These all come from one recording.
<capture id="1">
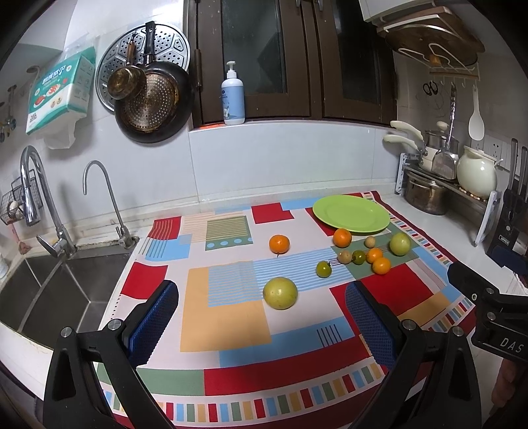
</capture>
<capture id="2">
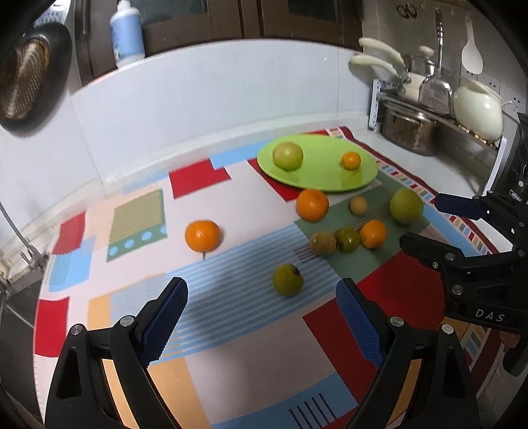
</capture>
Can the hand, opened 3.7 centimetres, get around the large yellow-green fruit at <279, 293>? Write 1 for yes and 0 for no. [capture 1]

0

